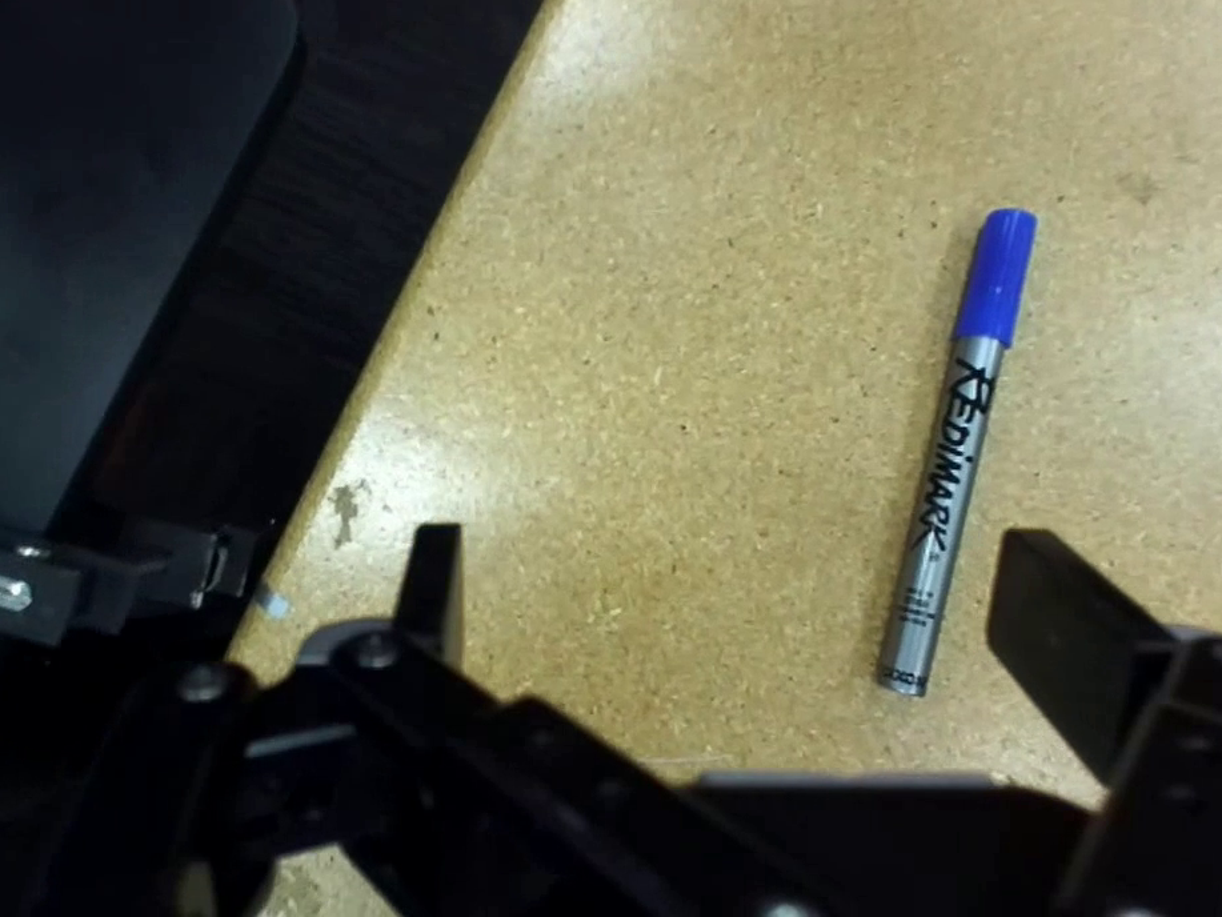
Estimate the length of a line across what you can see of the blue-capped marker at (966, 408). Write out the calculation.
Actual span: about 16.6 cm
Opposite edges: (901, 694), (1012, 209)
Span in pixels = sqrt((1012 - 901)^2 + (694 - 209)^2) = 498 px
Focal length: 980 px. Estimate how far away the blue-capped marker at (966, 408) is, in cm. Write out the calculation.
Distance from the camera = focal length * actual span / span in pixels = 980 * 16.6 / 498 = 32.7 cm
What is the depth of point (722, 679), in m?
0.323
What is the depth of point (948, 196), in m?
0.346
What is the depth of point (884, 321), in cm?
33.9
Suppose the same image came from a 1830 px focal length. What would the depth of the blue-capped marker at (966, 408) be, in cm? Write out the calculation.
Distance from the camera = focal length * actual span / span in pixels = 1830 * 16.6 / 498 = 61.0 cm
